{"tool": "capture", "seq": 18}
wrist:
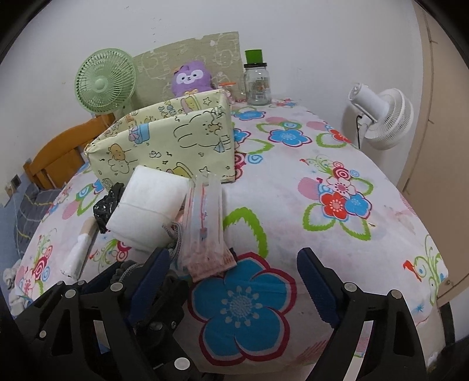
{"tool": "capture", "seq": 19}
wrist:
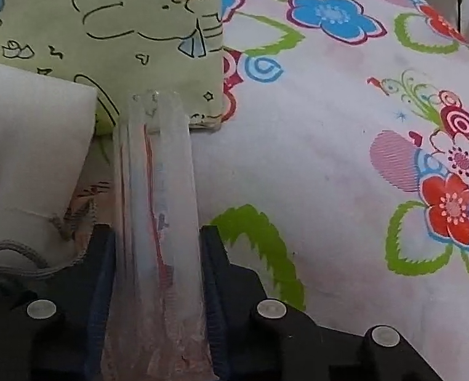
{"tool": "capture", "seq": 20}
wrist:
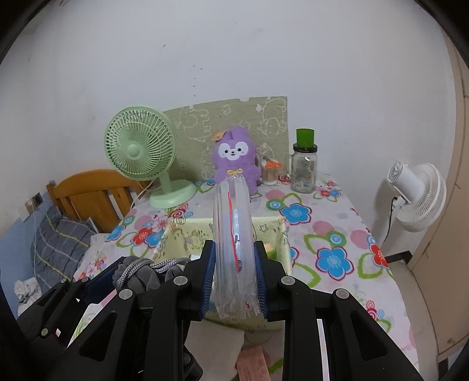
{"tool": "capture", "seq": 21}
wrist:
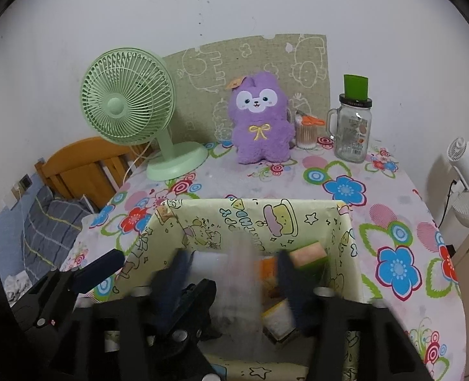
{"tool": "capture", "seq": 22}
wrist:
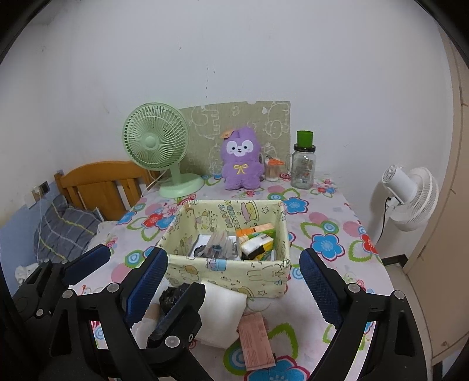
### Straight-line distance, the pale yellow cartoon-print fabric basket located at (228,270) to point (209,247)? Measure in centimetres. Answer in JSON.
{"estimate_cm": 8.8}

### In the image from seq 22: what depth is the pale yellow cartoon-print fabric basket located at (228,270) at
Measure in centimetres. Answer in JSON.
{"estimate_cm": 22.6}

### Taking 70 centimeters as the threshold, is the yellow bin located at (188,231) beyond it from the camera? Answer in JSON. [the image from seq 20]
{"estimate": false}

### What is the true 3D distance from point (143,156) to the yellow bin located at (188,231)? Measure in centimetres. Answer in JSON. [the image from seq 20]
{"estimate_cm": 24.6}

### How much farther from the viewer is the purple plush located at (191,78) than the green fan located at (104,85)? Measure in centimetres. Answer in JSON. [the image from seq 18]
{"estimate_cm": 14.0}

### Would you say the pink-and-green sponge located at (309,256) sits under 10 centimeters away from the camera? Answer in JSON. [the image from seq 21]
{"estimate": false}

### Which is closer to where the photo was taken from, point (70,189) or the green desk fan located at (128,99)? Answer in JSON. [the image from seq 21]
{"estimate": "green desk fan located at (128,99)"}

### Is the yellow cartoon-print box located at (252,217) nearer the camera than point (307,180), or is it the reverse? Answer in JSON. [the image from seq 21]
{"estimate": "yellow cartoon-print box located at (252,217)"}

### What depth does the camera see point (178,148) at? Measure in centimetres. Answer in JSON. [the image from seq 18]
{"estimate_cm": 18.8}

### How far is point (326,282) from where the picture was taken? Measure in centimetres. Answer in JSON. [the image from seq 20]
{"estimate_cm": 26.3}

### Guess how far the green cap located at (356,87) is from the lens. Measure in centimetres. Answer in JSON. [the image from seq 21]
{"estimate_cm": 29.0}

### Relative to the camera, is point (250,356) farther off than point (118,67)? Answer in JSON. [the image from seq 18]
{"estimate": false}

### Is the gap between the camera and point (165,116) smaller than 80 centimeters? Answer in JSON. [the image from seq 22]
{"estimate": true}

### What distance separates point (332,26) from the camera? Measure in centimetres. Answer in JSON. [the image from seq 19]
{"estimate_cm": 26.2}

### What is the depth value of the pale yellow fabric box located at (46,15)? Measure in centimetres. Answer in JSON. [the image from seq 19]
{"estimate_cm": 12.1}

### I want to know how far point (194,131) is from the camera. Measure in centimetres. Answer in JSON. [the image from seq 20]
{"estimate_cm": 59.3}

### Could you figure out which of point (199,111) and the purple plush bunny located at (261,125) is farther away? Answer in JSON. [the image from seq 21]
{"estimate": "point (199,111)"}

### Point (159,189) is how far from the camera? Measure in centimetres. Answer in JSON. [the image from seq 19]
{"estimate_cm": 11.7}

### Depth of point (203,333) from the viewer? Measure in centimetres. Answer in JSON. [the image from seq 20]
{"estimate_cm": 18.1}

